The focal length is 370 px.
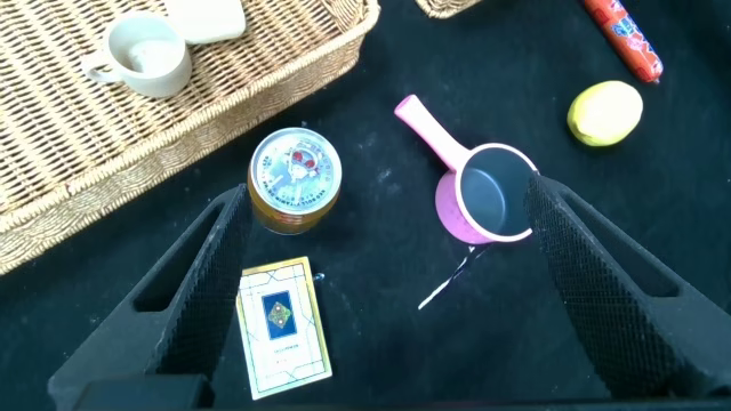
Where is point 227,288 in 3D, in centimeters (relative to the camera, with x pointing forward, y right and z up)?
(9.8, -3.5, -2.2)

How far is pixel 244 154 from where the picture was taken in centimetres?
32.3

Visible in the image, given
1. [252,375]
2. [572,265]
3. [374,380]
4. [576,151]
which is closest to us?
[572,265]

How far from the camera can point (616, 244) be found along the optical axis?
3.48 inches

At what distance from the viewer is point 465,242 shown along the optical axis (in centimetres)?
35.6

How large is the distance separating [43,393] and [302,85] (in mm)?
297

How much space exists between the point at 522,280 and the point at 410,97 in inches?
8.28

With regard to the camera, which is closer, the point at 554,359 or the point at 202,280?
the point at 202,280

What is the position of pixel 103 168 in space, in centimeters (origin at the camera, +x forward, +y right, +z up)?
(23.2, -16.1, 2.3)

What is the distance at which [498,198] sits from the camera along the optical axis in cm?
37.0

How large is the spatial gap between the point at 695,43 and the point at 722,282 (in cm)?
32.2

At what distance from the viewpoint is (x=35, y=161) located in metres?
0.280

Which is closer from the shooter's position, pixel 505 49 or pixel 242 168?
pixel 242 168

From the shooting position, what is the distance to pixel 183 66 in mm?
291

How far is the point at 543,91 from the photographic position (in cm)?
41.7

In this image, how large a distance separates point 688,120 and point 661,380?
22.08 inches

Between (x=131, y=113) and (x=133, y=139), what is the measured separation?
0.023m

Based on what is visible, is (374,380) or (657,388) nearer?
(657,388)

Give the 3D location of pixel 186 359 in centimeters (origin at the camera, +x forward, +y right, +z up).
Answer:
(7.3, -3.4, -3.1)

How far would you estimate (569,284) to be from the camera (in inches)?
3.85

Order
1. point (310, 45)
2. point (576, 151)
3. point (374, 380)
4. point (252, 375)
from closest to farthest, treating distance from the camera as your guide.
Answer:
point (252, 375), point (374, 380), point (310, 45), point (576, 151)

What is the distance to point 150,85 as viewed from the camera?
0.283 metres

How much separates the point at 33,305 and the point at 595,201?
524 millimetres
